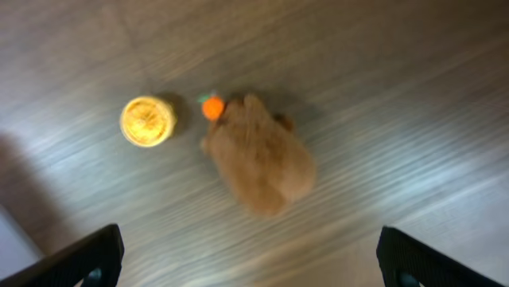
Of the brown plush toy located at [262, 159] and the yellow disc located at [147, 118], the narrower object in reality is the yellow disc.
In this picture, the yellow disc located at [147, 118] is positioned, with respect to the brown plush toy located at [262, 159], to the left.
